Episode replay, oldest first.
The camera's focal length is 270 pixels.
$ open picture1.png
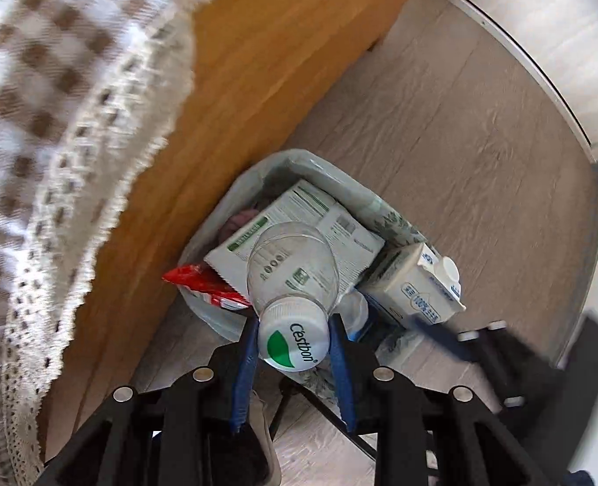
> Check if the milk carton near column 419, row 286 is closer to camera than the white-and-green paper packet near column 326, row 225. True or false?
true
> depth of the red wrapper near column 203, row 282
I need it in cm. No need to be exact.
24 cm
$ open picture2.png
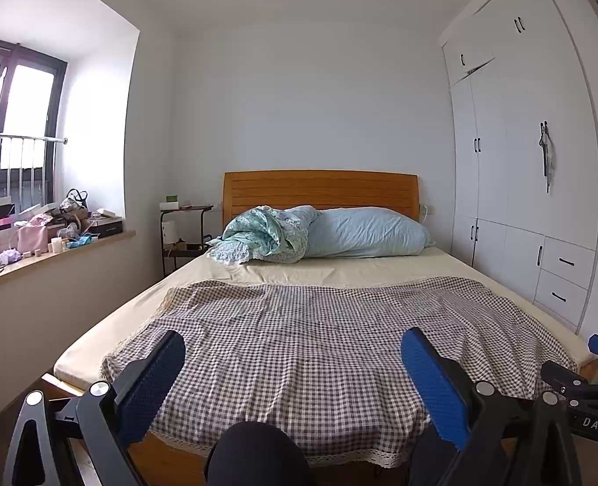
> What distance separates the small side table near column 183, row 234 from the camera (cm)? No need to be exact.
212 cm
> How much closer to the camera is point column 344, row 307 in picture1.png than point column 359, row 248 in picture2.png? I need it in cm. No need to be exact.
138 cm
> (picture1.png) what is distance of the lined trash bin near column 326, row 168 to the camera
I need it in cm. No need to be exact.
28 cm
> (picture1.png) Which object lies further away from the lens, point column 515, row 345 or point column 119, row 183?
point column 515, row 345
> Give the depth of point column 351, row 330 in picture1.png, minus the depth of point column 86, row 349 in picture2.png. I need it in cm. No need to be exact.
-28 cm
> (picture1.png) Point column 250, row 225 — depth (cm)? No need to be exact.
28 cm
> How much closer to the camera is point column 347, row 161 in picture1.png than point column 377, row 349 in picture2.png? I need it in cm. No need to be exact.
21 cm
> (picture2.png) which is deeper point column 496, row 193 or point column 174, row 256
point column 174, row 256
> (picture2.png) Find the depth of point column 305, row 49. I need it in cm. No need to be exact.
211 cm
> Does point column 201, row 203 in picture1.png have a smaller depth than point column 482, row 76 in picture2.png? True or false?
true
